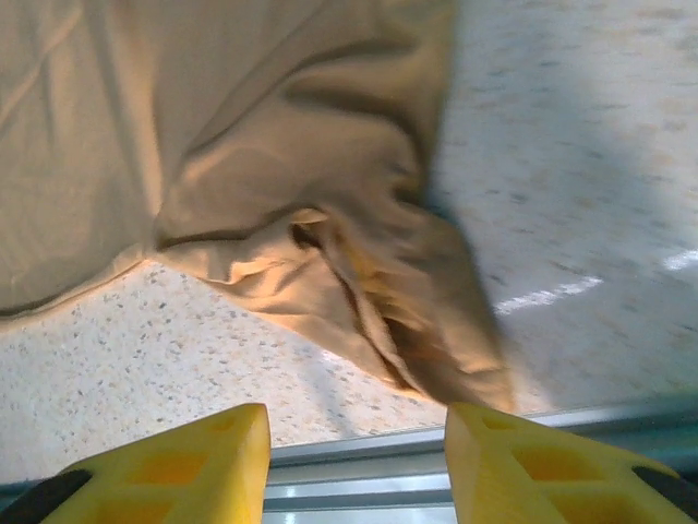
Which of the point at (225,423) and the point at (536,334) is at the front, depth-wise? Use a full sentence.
Weighing the point at (225,423) against the point at (536,334) for camera distance, the nearer is the point at (225,423).
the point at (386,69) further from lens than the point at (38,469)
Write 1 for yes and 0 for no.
0
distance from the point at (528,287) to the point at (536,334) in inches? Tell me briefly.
Straight-line distance, the point at (528,287) to the point at (536,334): 0.7in.
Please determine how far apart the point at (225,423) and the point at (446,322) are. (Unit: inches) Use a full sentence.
A string stretched from the point at (225,423) to the point at (446,322) would measure 3.9in.
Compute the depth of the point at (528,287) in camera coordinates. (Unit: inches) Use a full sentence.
Looking through the camera, the point at (528,287) is about 6.1in away.
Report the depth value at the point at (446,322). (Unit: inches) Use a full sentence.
From where the picture was taken, the point at (446,322) is about 6.2in away.
